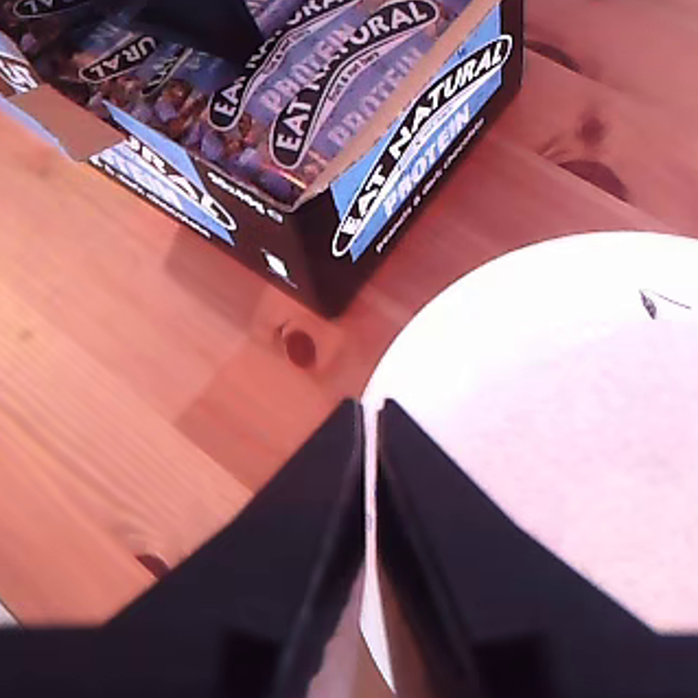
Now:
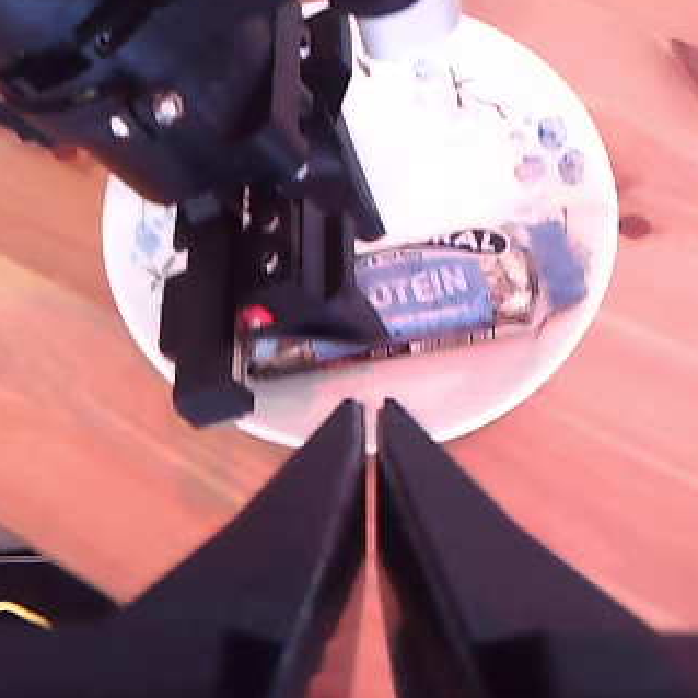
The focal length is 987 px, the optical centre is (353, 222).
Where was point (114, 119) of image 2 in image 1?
moved
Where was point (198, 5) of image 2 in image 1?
moved
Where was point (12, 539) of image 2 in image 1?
out of view
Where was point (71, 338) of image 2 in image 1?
hidden
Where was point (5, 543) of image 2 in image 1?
out of view
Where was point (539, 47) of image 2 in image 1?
out of view
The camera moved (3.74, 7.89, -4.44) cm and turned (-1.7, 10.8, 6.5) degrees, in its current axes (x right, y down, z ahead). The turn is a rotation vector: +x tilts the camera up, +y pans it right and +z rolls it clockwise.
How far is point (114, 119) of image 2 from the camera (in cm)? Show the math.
In image 1: it moved, so can't triangulate
Depth by eye ~ 22.5 cm
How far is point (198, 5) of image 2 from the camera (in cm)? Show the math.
In image 1: it moved, so can't triangulate
Depth by eye ~ 20.3 cm
